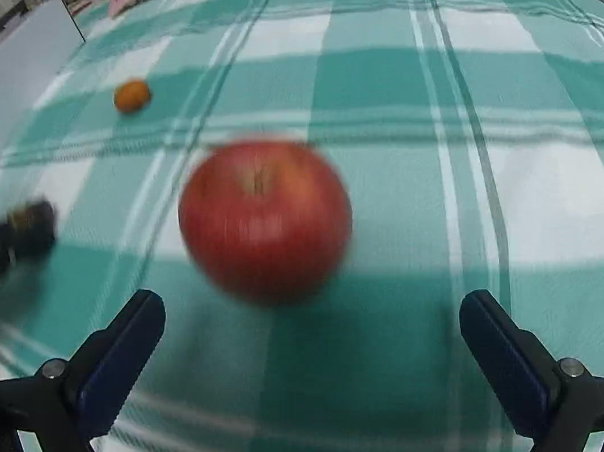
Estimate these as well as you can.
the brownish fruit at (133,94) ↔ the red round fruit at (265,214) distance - 20.6 cm
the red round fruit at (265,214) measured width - 6.2 cm
